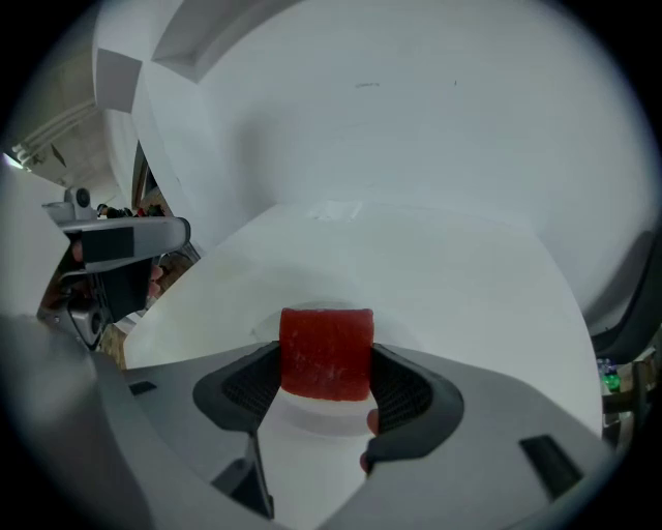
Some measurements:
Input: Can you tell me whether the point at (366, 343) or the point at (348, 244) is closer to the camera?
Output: The point at (366, 343) is closest.
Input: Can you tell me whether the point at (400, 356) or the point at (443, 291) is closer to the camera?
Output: The point at (400, 356) is closest.
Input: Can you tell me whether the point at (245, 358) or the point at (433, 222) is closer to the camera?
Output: The point at (245, 358) is closest.
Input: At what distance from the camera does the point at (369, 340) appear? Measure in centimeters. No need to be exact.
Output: About 10 cm.
